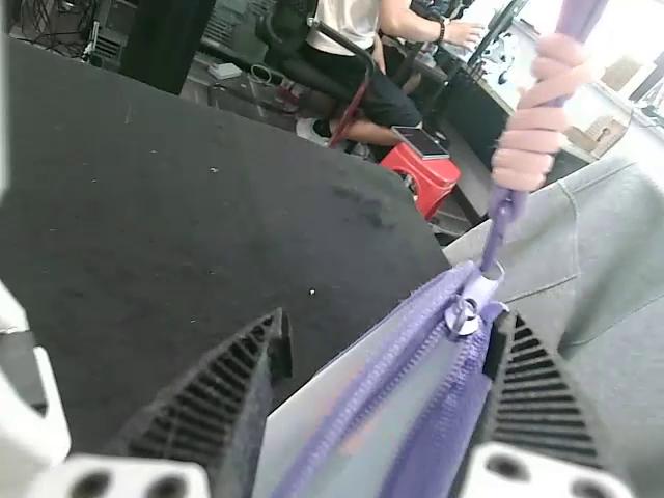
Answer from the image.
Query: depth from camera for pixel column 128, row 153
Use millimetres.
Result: 435 mm
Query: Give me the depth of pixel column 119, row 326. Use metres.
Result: 0.318 m
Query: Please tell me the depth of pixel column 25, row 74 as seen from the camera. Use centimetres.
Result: 43.2 cm
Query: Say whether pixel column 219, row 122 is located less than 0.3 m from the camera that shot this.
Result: no
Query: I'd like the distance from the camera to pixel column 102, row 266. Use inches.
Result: 13.4 in
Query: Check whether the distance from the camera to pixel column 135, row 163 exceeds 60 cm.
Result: no
